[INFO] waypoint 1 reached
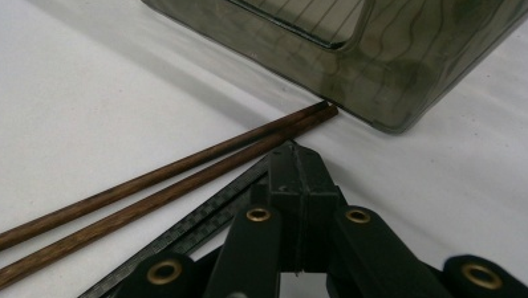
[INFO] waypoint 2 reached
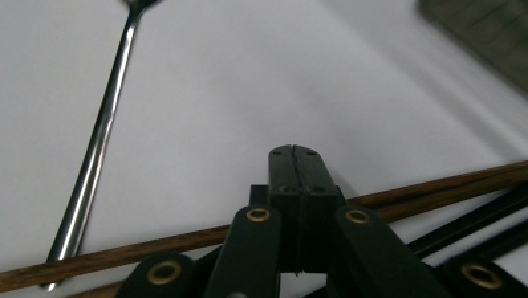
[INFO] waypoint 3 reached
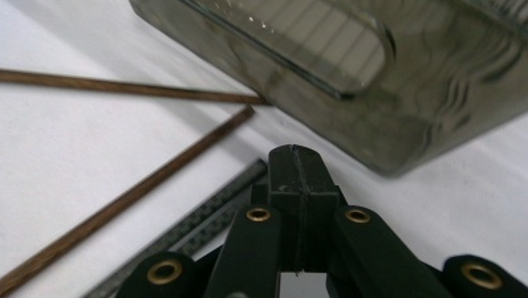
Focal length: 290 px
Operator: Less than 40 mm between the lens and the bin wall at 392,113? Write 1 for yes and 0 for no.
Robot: 0
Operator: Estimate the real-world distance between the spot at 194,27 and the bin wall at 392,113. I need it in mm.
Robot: ~82 mm
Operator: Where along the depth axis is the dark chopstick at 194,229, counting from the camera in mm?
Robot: ~94 mm
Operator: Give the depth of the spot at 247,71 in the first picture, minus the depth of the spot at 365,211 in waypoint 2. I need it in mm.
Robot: 64 mm
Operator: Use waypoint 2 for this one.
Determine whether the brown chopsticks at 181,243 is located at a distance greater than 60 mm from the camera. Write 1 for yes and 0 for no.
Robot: 1
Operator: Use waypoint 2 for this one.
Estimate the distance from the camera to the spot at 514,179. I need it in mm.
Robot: ~115 mm
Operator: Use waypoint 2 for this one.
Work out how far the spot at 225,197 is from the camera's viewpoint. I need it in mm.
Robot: ~116 mm
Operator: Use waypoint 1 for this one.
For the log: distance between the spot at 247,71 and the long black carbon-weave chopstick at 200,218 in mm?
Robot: ~74 mm
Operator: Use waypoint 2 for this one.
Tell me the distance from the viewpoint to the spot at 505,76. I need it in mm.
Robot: ~129 mm
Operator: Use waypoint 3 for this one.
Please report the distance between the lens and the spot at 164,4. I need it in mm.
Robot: ~115 mm
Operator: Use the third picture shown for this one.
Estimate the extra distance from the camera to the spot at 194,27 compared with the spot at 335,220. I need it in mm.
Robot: ~49 mm
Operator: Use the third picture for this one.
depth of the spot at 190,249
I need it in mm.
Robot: ~88 mm
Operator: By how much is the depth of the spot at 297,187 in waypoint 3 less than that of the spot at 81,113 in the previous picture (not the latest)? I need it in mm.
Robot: 59 mm
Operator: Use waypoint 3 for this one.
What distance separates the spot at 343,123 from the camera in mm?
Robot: ~107 mm
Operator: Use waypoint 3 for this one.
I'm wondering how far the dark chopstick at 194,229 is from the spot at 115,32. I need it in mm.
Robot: ~105 mm
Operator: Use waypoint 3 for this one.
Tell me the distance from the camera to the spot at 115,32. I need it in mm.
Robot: ~137 mm
